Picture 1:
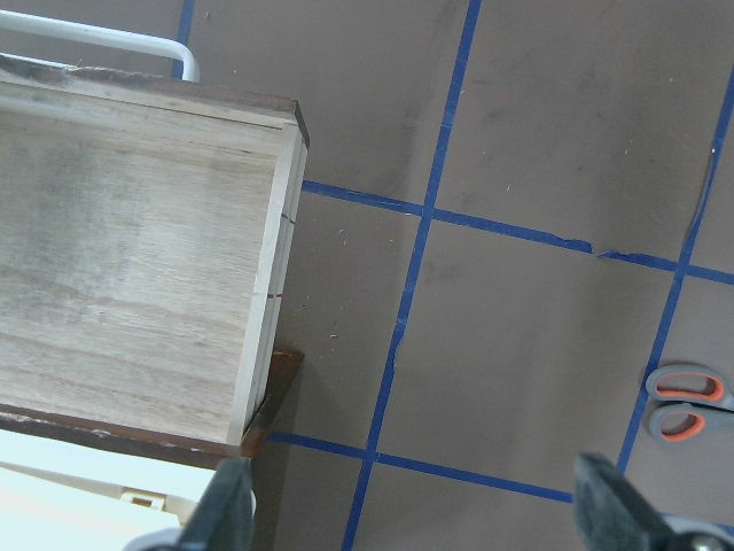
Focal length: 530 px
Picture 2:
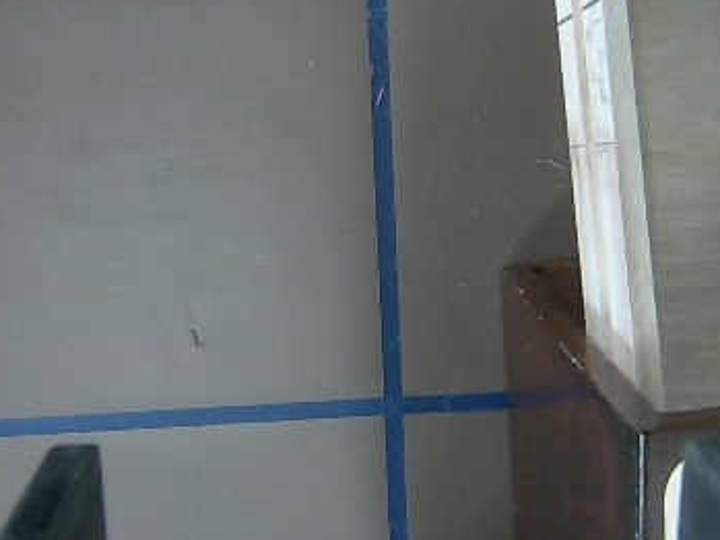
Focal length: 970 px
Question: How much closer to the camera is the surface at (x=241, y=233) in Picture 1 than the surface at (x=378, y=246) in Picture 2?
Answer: 11.7 cm

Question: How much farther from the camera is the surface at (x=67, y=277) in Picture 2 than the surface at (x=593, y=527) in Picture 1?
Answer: 35.3 cm

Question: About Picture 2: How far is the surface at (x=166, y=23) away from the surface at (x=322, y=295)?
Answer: about 15.6 cm

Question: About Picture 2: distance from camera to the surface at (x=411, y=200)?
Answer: about 48.3 cm

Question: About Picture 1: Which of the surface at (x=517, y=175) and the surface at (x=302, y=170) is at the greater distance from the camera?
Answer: the surface at (x=517, y=175)

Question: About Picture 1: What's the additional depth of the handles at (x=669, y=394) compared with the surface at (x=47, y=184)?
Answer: about 11.9 cm

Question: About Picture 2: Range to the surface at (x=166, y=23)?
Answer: about 45.9 cm

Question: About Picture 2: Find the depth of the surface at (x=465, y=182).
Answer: about 48.2 cm

